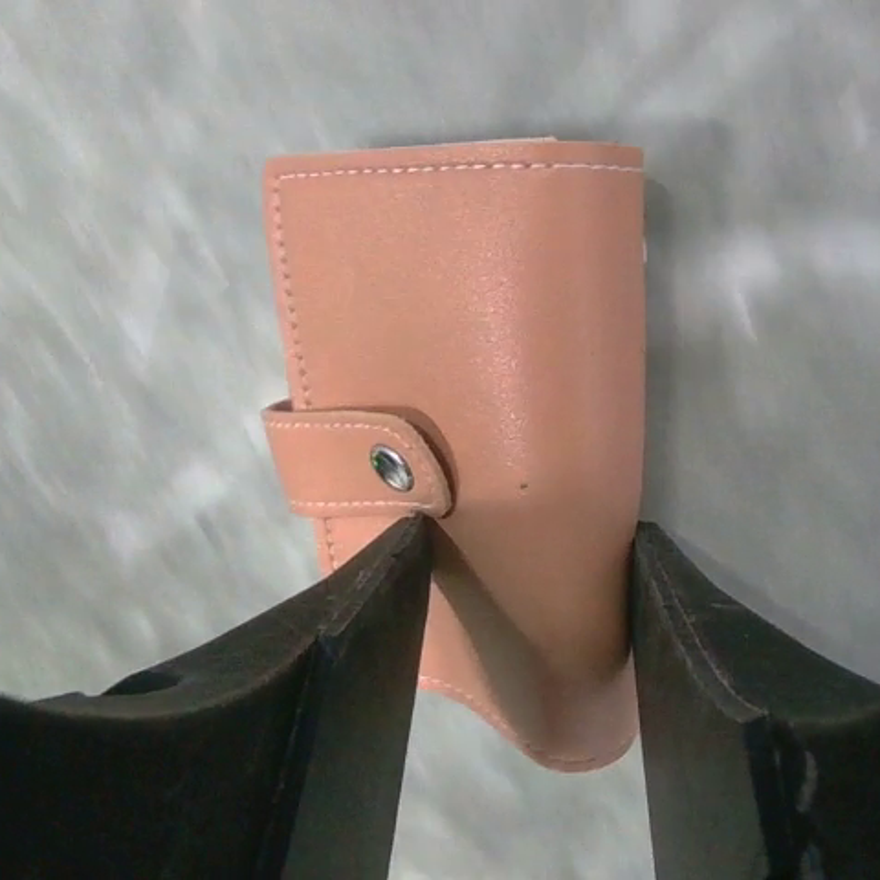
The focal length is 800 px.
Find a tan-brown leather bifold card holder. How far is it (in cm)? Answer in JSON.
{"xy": [455, 248], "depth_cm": 12.9}
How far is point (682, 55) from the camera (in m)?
0.130
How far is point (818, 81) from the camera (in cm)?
12.5
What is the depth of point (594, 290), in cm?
12.8
